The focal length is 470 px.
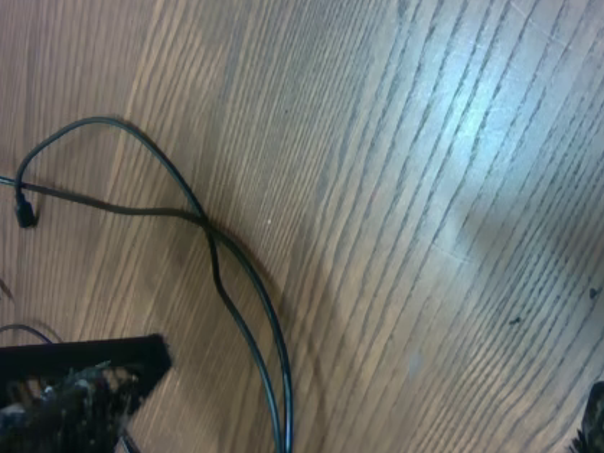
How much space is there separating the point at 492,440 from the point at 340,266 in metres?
0.125

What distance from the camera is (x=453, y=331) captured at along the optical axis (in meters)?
0.240

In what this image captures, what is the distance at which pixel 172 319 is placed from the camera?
0.357 m

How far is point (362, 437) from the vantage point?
0.925 ft

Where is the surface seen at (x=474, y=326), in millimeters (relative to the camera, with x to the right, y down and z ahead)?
(90, 52, 233)

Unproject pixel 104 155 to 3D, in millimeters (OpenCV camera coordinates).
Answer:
(-146, -53, 369)

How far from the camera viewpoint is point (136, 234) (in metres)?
0.363

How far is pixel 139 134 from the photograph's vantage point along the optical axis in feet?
1.124

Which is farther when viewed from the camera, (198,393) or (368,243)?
(198,393)

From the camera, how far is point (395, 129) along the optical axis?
0.241m

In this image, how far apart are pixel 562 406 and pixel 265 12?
0.265m

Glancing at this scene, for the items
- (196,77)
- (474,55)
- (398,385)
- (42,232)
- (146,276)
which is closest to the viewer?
(474,55)

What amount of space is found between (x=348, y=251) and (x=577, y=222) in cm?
12.1

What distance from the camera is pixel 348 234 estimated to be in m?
0.266

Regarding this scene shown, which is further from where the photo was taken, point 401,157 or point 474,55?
point 401,157

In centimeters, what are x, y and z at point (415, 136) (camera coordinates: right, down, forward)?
(5.9, -4.6, 23.6)

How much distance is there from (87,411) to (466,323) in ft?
0.635

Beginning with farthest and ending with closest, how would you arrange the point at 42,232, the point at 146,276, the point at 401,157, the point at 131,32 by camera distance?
the point at 42,232 > the point at 146,276 > the point at 131,32 > the point at 401,157

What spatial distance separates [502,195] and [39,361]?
0.658 feet

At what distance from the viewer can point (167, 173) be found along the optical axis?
0.336 metres

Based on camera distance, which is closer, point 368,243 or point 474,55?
point 474,55

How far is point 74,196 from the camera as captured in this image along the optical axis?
0.388 meters

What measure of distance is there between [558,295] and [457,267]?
0.050m
